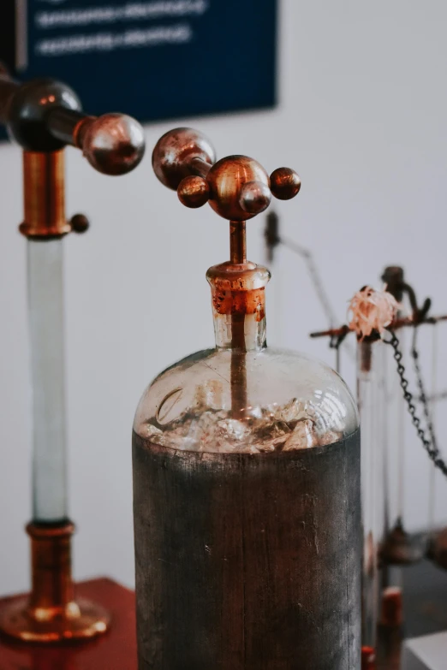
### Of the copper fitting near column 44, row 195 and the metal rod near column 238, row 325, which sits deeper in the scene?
The copper fitting.

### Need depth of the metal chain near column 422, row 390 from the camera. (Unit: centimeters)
124.3 cm.

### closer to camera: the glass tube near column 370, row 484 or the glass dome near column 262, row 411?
The glass dome.

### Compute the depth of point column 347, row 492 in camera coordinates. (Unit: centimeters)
96.3 cm.

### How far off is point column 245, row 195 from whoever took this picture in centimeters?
91.7 cm.

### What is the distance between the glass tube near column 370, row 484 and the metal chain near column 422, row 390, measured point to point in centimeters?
10.2 cm.

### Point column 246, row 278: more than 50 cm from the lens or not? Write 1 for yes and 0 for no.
1

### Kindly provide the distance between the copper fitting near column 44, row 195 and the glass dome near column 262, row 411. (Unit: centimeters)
39.4 cm.

